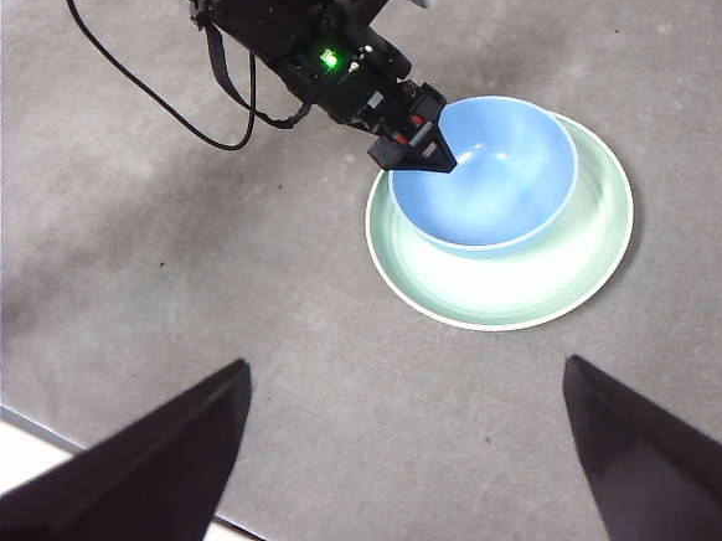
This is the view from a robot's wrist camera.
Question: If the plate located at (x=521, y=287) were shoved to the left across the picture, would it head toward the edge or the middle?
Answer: the middle

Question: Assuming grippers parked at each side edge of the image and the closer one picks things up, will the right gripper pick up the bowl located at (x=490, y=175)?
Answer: yes

